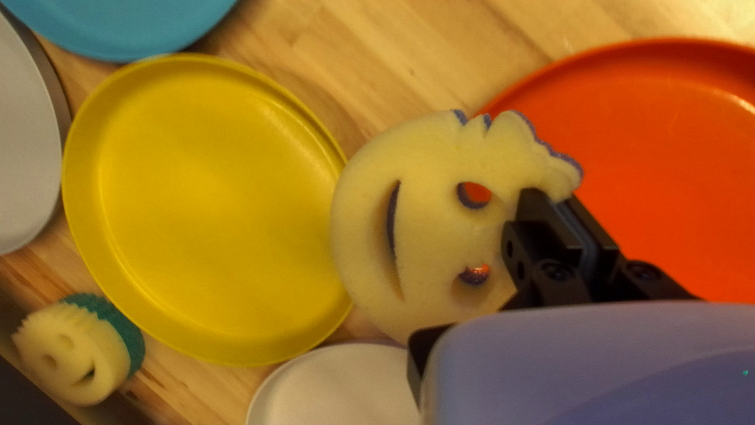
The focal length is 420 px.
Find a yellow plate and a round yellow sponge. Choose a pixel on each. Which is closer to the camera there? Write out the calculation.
Yellow plate: pixel (209, 213), depth: about 33.2 cm
Round yellow sponge: pixel (428, 224), depth: about 16.2 cm
Compare the depths: 16.2 < 33.2
Answer: round yellow sponge
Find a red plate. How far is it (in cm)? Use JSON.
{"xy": [669, 157], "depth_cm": 24.8}
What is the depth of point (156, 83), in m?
0.300
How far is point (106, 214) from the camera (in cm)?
35.3
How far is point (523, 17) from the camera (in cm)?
24.5
